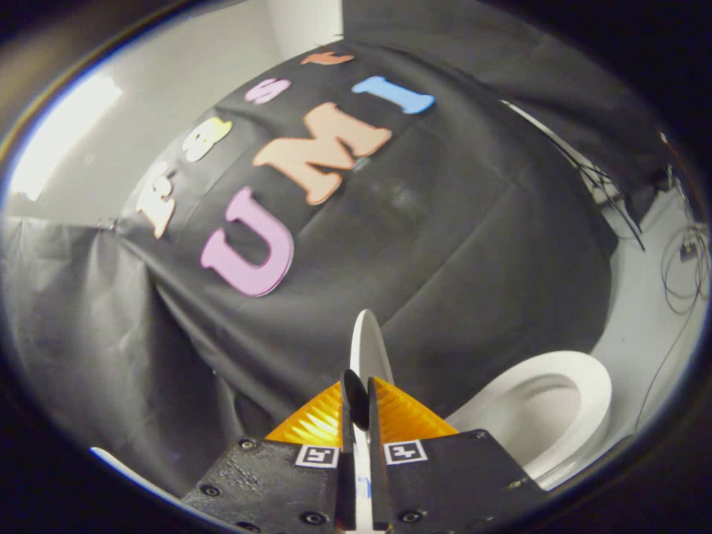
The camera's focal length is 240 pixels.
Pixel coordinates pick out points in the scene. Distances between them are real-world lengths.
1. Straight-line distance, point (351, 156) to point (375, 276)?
around 16.7 inches
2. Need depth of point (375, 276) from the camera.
around 25.5 inches
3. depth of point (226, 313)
around 28.6 inches
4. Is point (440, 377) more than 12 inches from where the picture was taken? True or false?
true
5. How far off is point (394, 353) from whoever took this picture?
around 25.1 inches
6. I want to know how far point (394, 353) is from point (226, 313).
around 22.7 inches
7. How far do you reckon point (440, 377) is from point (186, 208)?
around 47.0 inches
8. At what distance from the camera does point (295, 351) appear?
around 27.2 inches
